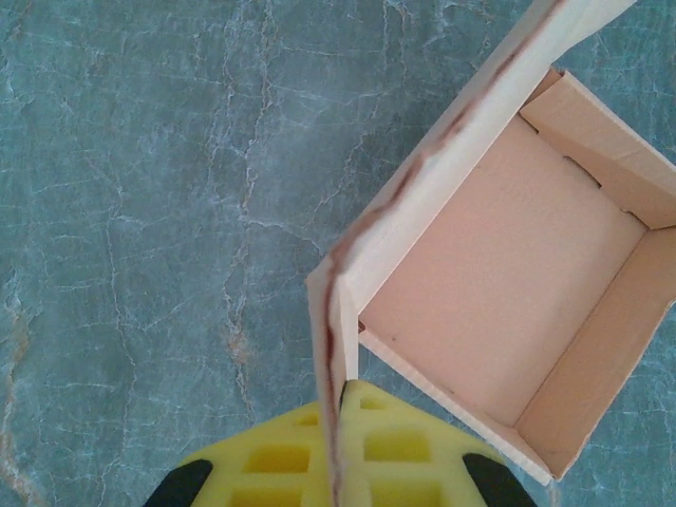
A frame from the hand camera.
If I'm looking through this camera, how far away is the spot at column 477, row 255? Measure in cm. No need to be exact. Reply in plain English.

Roughly 21 centimetres.

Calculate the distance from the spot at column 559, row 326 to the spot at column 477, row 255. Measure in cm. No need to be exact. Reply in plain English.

About 6 centimetres apart.

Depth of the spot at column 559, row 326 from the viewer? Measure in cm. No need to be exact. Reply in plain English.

I'd say 22 centimetres.

